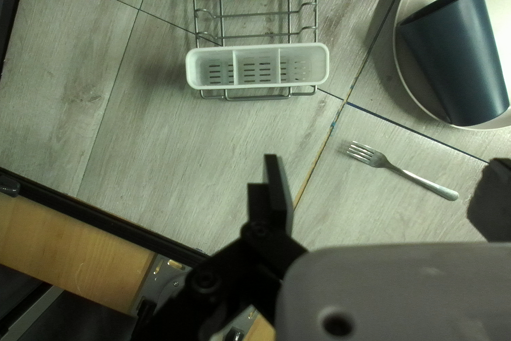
> Let me know the depth of the white plastic holder @ [271, 65]. In centimetres, please.
39.7
> What's the overall length of the white plastic holder @ [271, 65]? In centimetres, please.
15.8
